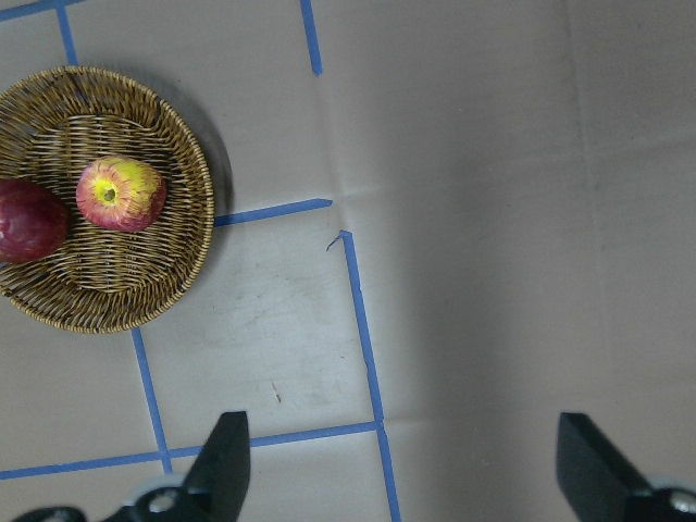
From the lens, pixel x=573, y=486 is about 13.4 centimeters away.
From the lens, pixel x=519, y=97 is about 48.0 centimeters away.
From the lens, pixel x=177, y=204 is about 50.7 centimeters away.
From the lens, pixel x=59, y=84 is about 47.5 centimeters away.
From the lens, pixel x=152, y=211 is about 47.4 centimeters away.
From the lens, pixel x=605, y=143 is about 48.0 centimeters away.
